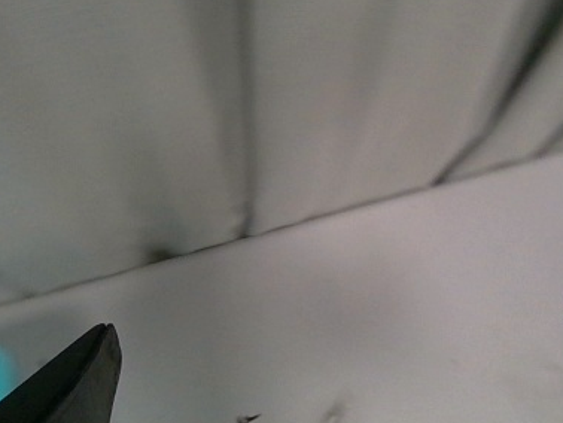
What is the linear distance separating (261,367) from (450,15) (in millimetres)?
210

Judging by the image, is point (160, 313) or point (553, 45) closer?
point (553, 45)

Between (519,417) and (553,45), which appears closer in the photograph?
(553,45)

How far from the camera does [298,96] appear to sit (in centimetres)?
24.1

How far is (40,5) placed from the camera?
16.8 cm

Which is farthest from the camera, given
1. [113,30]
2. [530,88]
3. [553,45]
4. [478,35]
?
[530,88]

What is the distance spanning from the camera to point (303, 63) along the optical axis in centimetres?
22.3

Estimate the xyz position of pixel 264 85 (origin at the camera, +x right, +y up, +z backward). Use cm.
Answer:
(-0.7, 4.8, -22.8)

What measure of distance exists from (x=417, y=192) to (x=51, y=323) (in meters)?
0.244

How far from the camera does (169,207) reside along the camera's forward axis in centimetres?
29.7

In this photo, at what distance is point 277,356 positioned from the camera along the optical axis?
1.117 feet

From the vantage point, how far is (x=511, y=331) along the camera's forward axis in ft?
1.158

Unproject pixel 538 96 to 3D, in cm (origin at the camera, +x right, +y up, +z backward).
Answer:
(14.3, 6.4, -32.5)

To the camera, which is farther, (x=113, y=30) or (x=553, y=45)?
(x=553, y=45)

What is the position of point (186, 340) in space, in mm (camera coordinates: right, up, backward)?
(-54, -74, -343)

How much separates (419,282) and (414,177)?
2.57 inches

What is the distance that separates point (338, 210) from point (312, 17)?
195 millimetres

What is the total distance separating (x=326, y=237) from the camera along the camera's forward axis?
384 millimetres

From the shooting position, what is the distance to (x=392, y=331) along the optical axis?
35.1 cm

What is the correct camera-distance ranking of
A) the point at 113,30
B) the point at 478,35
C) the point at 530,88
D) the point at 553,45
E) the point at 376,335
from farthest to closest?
the point at 376,335, the point at 530,88, the point at 553,45, the point at 478,35, the point at 113,30

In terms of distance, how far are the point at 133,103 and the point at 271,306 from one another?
0.580 ft

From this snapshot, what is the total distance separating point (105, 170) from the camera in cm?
24.7
